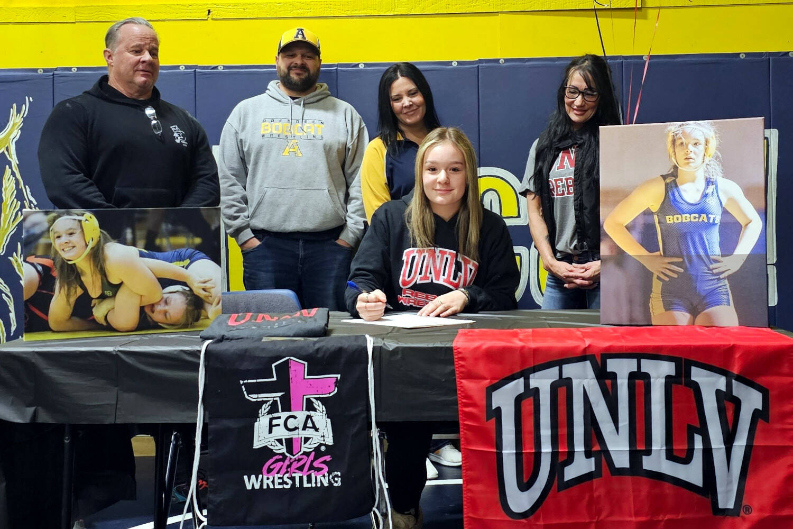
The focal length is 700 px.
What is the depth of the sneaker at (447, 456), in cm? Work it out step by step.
Edges: (428, 455), (461, 455)
Real span across the line of sight ~ 13.9 cm
Span in the image = 461 - 428 = 33 px
Depth = focal length * real span / span in the image = 700 * 13.9 / 33 = 294.8 cm
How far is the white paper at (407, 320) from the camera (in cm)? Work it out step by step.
Edges: (341, 321), (474, 321)
Real span across the line of sight ~ 33.7 cm
Span in the image = 474 - 341 = 133 px
Depth = focal length * real span / span in the image = 700 * 33.7 / 133 = 177.4 cm
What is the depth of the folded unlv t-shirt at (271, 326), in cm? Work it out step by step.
Edges: (208, 326), (328, 322)
Real span across the line of sight ~ 27.4 cm
Span in the image = sqrt((328 - 208)**2 + (326 - 322)**2) = 120 px
Depth = focal length * real span / span in the image = 700 * 27.4 / 120 = 159.8 cm
